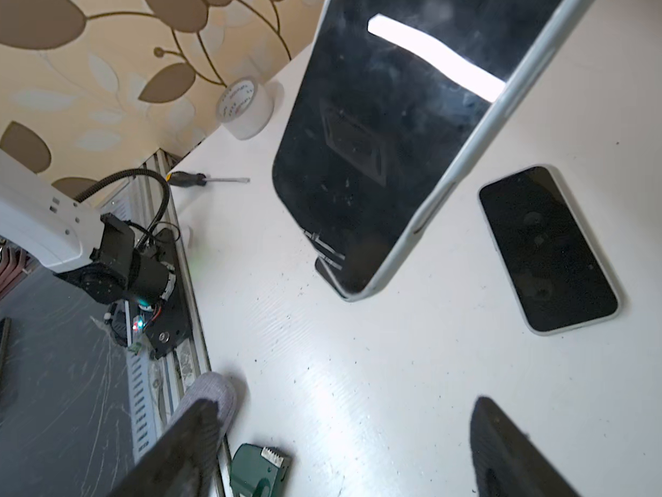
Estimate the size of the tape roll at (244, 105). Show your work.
True size ~ 8.9 cm
Edge pixels: (226, 128), (264, 88)
Apparent size = sqrt((264 - 226)**2 + (128 - 88)**2) = 55 px
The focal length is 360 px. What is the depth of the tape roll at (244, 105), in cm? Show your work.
Distance from the camera = focal length * true size / apparent size = 360 * 8.9 / 55 = 58.3 cm
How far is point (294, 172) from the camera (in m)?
0.153
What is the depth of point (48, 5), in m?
0.537
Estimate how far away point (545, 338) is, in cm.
31.2
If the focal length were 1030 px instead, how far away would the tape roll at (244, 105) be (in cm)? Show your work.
Distance from the camera = focal length * true size / apparent size = 1030 * 8.9 / 55 = 166.7 cm
